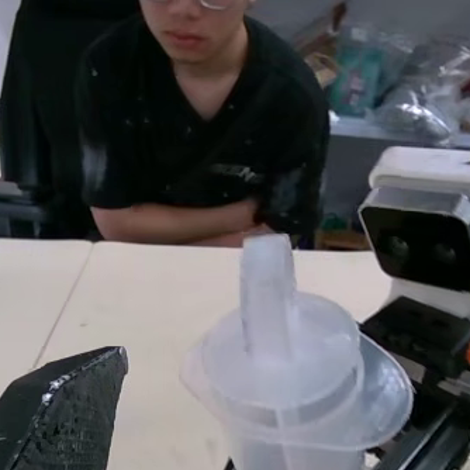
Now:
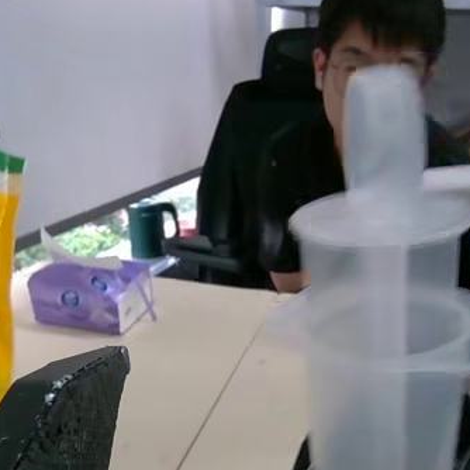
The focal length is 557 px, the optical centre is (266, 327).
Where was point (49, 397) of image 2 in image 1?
on the gripper
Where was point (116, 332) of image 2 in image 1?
out of view
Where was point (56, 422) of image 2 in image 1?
on the gripper
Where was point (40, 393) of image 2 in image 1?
on the gripper
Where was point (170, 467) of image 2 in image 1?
out of view
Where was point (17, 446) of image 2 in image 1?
on the gripper
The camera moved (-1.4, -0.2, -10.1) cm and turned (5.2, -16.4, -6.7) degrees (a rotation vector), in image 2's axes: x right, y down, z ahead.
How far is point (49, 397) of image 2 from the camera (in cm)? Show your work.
Same point in image 1: it moves with the camera, so can't triangulate
Depth ~ 7.2 cm
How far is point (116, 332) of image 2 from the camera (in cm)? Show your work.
Same point in image 1: out of view, so can't triangulate
Depth ~ 65.2 cm
